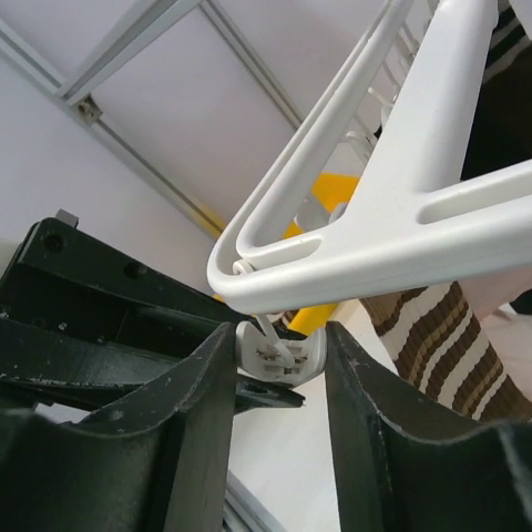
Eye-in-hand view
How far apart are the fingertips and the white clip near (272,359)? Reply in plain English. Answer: Approximately 1.1 cm.
